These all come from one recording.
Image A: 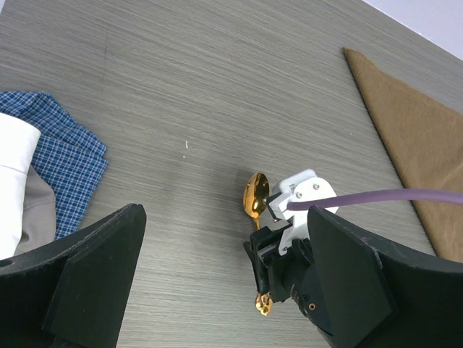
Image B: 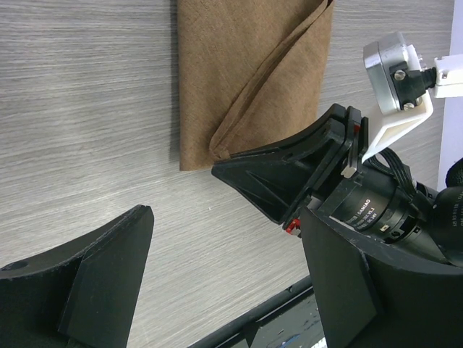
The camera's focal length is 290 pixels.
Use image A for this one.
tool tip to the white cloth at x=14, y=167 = 0.24 metres
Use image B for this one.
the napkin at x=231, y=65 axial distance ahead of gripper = 0.22 metres
